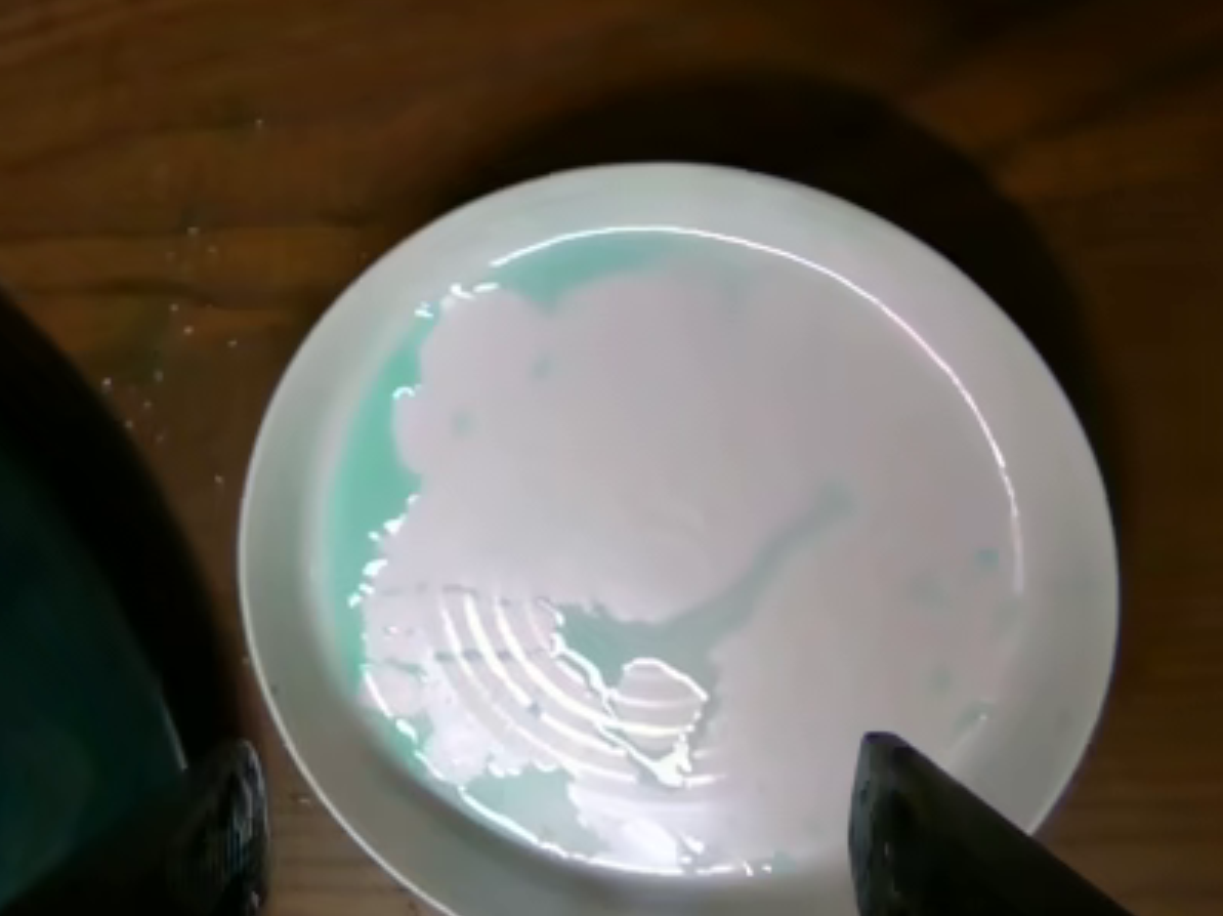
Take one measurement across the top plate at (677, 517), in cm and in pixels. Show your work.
Real size ≈ 18.7 cm
Opposite edges: (335, 816), (1006, 322)
Apparent size = sqrt((1006 - 335)^2 + (816 - 322)^2) = 833 px
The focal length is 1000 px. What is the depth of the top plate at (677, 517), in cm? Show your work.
Depth = focal length * real size / apparent size = 1000 * 18.7 / 833 = 22.4 cm
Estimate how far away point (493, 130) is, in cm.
23.1
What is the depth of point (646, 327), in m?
0.216
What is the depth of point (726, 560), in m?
0.228
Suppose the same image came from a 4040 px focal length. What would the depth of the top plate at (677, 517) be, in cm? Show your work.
Depth = focal length * real size / apparent size = 4040 * 18.7 / 833 = 90.7 cm
